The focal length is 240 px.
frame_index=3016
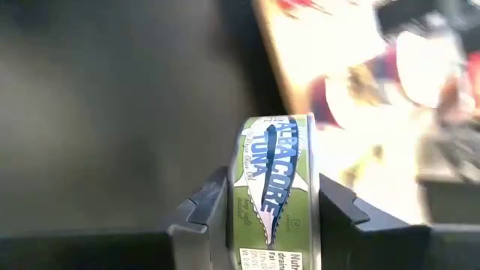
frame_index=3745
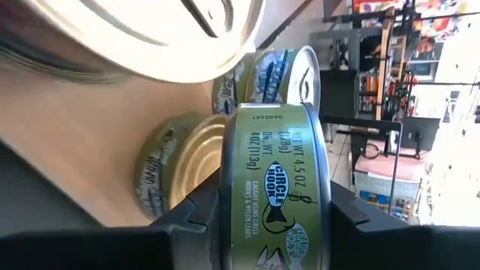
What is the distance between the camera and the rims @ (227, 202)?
7.6cm
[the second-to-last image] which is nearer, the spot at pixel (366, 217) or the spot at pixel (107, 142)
the spot at pixel (366, 217)
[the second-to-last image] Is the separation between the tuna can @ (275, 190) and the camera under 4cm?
no
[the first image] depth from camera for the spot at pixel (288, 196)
7.6cm
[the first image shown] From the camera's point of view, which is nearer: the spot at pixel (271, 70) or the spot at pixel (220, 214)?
the spot at pixel (220, 214)
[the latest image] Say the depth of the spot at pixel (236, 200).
7.6cm
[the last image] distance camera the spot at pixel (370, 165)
433.5cm
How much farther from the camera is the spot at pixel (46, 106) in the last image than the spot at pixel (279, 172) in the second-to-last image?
2.5cm
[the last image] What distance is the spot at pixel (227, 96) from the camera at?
19.1cm
